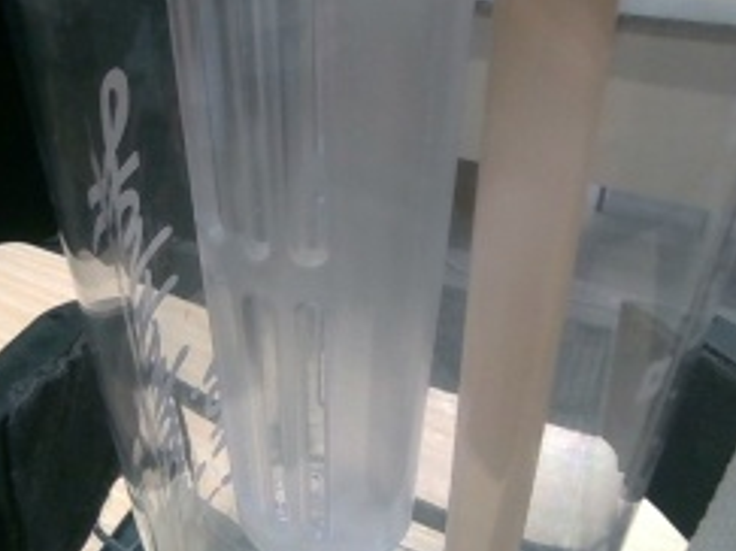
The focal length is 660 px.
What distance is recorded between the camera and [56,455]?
0.238 feet

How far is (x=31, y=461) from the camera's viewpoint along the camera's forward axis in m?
0.068

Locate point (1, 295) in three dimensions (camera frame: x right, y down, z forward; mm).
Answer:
(-260, 14, 445)

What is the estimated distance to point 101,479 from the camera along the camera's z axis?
0.082 meters

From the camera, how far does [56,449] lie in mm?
73

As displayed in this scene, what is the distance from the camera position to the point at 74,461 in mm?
76

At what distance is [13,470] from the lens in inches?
2.54

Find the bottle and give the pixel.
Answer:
[322, 225]

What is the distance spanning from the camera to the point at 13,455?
0.064 m

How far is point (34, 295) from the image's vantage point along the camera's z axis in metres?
0.446
